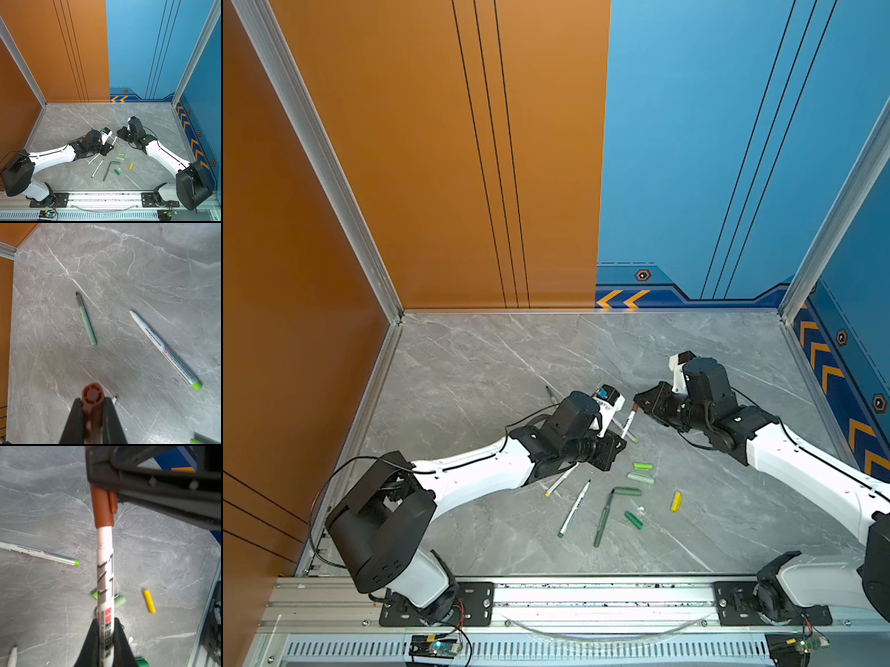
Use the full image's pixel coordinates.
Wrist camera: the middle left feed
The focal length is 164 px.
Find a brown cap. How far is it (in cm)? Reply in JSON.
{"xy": [93, 396], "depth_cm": 8.5}
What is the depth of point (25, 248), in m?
0.61
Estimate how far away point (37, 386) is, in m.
0.46
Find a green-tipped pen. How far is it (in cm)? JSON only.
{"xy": [165, 350], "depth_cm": 21.4}
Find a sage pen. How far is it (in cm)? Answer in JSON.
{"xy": [86, 320], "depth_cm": 32.9}
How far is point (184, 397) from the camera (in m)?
0.20
